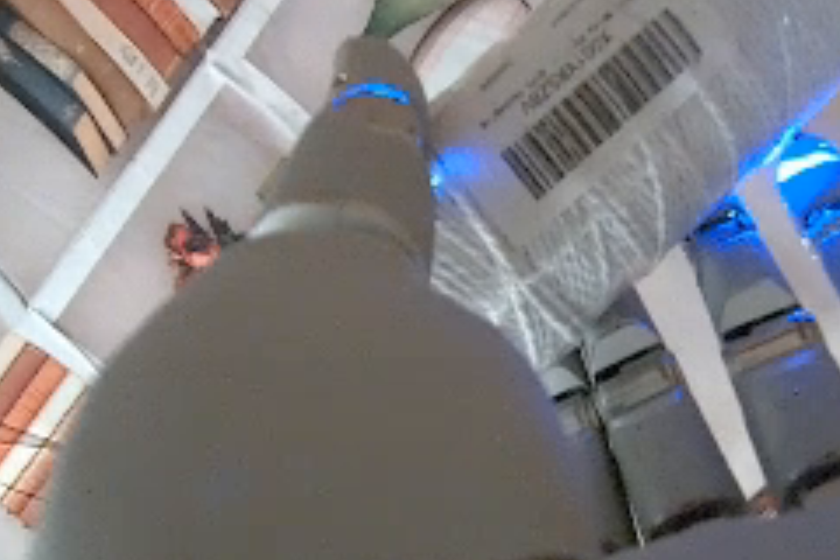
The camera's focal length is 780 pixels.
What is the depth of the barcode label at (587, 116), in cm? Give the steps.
True size ≈ 3.4 cm
Opposite edges: (520, 177), (687, 28)
Size in the image = √((687 - 520)² + (177 - 28)²) = 224 px
Depth = focal length × true size / size in the image = 780 × 3.4 / 224 = 11.8 cm
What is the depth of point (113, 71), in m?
0.469
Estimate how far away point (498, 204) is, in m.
0.119
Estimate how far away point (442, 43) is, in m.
0.459
